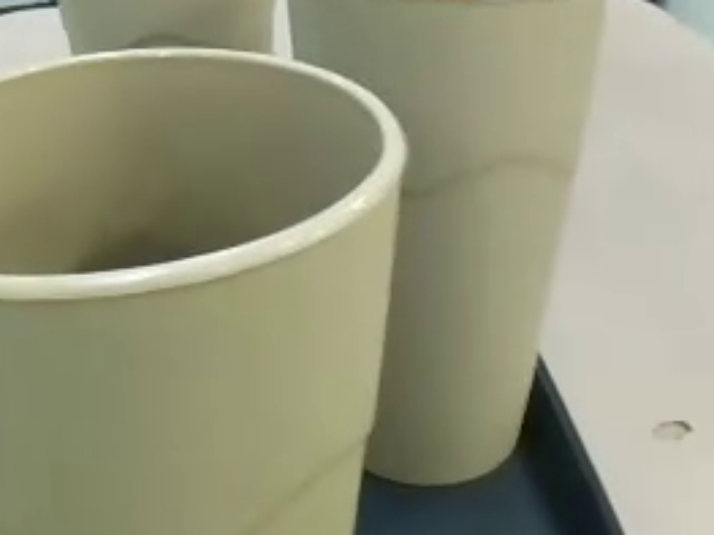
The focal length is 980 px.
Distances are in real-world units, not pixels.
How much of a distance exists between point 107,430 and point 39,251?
7.8 cm

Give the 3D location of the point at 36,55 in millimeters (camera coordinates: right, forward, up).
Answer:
(-233, 696, 163)

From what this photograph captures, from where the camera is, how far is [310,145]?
0.563 feet

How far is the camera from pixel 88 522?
0.414 feet

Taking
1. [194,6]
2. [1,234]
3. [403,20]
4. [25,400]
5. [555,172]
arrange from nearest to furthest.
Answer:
1. [25,400]
2. [1,234]
3. [403,20]
4. [555,172]
5. [194,6]

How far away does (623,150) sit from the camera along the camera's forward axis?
55.2cm

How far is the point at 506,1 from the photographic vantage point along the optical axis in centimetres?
21.7

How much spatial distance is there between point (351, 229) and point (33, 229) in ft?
0.277

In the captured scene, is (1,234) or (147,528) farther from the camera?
(1,234)

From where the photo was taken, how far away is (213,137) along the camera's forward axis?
7.13 inches

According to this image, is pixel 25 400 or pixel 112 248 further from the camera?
pixel 112 248

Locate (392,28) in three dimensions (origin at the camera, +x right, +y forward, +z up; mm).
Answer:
(9, 223, 55)

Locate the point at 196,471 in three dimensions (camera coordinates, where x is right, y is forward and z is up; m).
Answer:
(-0.021, 0.124, -0.026)

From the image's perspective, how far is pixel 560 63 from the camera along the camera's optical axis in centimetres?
23.2

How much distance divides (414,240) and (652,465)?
132 mm

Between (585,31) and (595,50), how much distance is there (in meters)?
0.012

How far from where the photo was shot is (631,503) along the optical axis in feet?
1.005

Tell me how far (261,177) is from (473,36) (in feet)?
0.229

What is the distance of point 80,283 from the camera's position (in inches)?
4.17

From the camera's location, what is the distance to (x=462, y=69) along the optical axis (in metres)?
0.225

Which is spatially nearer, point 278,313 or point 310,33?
point 278,313

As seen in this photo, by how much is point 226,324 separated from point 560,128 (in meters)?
0.153

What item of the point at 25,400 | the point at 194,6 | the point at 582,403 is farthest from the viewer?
the point at 582,403
